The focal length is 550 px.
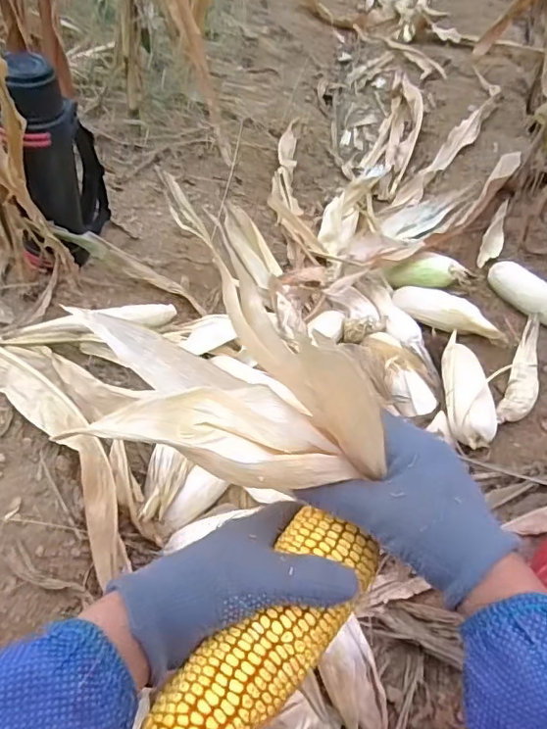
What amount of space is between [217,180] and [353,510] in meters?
1.043

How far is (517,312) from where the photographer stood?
1.019m

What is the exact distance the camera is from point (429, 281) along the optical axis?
41.07 inches

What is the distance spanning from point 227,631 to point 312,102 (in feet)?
5.572

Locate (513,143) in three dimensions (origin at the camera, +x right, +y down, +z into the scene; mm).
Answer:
(636, -587, 1456)

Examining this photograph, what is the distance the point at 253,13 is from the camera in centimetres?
189.1

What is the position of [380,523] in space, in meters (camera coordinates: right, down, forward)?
(0.059, 0.087, 0.299)

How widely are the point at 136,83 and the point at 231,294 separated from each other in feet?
3.775

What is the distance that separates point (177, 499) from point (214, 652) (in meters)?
0.464

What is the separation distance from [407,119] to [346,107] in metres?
0.215

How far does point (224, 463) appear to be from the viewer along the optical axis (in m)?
0.245

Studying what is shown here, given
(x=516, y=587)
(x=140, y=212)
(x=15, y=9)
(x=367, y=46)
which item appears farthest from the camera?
(x=367, y=46)

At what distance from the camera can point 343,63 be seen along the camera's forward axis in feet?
6.468

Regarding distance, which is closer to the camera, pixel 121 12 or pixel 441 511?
pixel 441 511

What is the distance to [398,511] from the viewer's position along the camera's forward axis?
0.296 metres

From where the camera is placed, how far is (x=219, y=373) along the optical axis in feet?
1.264

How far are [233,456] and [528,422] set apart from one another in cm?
72.8

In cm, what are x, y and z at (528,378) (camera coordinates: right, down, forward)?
(40.2, 2.2, 86.4)

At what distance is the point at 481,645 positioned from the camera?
0.861ft

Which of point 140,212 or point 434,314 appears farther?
point 140,212

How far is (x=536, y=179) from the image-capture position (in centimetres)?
125.2

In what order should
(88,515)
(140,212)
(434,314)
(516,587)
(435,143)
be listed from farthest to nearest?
(435,143)
(140,212)
(434,314)
(88,515)
(516,587)

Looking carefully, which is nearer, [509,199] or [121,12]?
[121,12]
